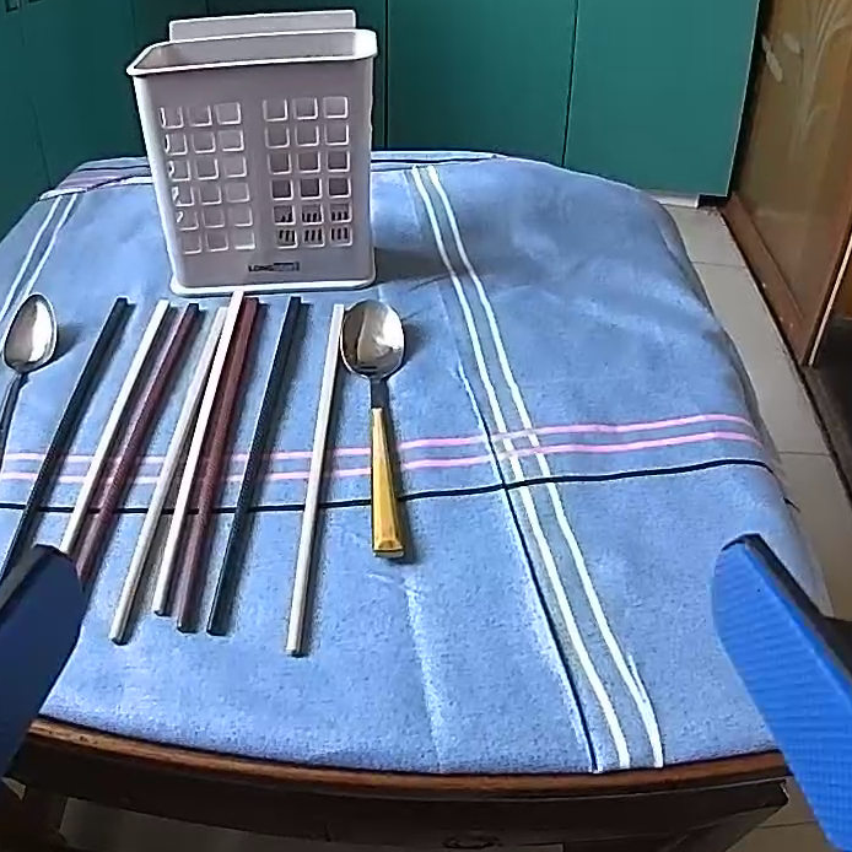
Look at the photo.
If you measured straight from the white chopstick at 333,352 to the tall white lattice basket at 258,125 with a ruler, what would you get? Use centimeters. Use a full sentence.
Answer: The vector from the white chopstick at 333,352 to the tall white lattice basket at 258,125 has a length of 14.0 centimeters.
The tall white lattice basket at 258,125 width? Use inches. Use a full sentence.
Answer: Edge to edge, the tall white lattice basket at 258,125 spans 5.3 inches.
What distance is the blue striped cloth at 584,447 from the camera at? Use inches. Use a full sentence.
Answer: In this image, the depth of the blue striped cloth at 584,447 is roughly 14.8 inches.
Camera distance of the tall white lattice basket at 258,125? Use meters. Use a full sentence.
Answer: In camera coordinates, the tall white lattice basket at 258,125 has a depth of 0.426 meters.
